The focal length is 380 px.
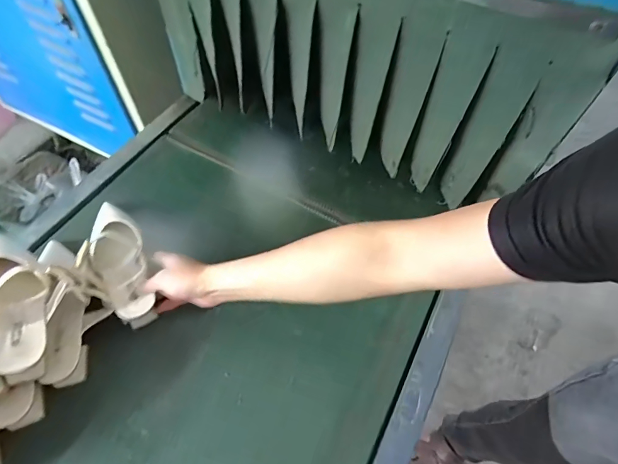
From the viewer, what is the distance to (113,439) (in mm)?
497

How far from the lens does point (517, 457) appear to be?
2.331 feet

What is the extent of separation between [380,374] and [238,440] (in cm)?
20.9

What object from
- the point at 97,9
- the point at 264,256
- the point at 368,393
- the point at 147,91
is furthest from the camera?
the point at 147,91

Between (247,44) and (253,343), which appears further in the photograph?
(247,44)

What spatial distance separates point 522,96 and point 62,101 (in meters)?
1.079

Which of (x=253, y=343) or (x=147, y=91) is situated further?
(x=147, y=91)

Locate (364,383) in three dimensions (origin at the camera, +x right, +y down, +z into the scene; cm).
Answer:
(7.7, 21.1, 53.6)

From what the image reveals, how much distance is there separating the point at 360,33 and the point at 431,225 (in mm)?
321

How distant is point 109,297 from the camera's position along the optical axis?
55.9 cm

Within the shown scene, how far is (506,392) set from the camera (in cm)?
112.8

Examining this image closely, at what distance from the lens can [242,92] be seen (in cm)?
72.0

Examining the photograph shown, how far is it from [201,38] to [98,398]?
2.011ft

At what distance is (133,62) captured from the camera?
76.8cm

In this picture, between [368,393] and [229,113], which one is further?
[229,113]

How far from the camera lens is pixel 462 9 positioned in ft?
1.492

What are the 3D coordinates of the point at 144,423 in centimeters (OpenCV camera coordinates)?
(-21.6, 25.2, 50.5)

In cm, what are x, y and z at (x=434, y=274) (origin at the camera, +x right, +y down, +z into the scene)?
(12.0, 4.1, 36.9)

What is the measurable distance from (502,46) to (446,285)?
30.5cm

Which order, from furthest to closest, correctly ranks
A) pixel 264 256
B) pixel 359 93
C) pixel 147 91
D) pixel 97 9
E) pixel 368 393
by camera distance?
1. pixel 147 91
2. pixel 97 9
3. pixel 359 93
4. pixel 368 393
5. pixel 264 256

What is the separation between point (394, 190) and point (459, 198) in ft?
0.376

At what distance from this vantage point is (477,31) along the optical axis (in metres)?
0.458

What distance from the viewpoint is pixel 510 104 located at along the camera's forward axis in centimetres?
51.0
